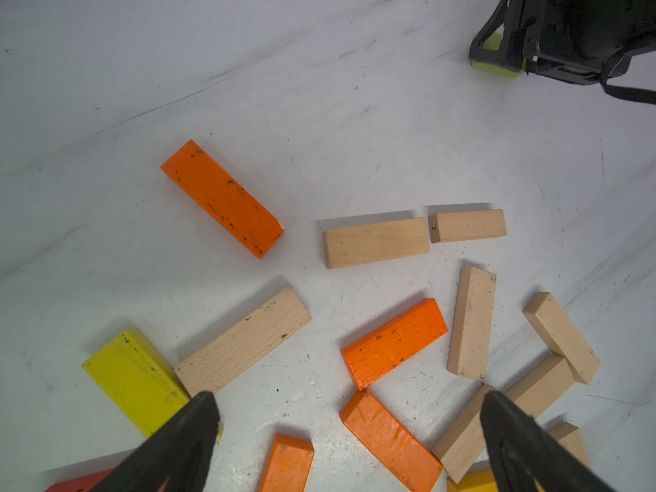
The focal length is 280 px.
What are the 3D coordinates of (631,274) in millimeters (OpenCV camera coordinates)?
(357, 32, 308)

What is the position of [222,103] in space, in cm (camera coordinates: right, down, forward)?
(-8.2, -10.5, 22.2)

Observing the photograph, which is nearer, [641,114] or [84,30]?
[84,30]

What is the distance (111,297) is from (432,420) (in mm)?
260

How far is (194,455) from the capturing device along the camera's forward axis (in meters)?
0.085

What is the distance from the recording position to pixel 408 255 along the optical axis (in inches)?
9.07

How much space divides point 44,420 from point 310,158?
0.779 feet

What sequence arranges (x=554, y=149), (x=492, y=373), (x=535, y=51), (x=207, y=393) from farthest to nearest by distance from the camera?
(x=554, y=149) > (x=492, y=373) > (x=535, y=51) > (x=207, y=393)

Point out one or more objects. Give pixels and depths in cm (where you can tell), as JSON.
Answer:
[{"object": "yellow block", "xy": [136, 383], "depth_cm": 17.6}, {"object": "building blocks", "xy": [391, 341], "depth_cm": 21.7}, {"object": "red block", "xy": [76, 485]}, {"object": "marble table", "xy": [63, 170], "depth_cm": 19.2}]

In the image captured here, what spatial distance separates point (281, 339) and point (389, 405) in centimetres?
10.6

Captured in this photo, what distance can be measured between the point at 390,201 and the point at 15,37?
0.285 metres

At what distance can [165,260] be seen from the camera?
0.200m

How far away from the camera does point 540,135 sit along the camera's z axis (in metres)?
0.298

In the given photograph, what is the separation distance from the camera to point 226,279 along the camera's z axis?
0.208 m

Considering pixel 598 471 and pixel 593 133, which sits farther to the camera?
pixel 593 133

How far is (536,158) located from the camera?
293mm

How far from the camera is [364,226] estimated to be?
223 mm

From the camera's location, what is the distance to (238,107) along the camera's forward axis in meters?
0.224
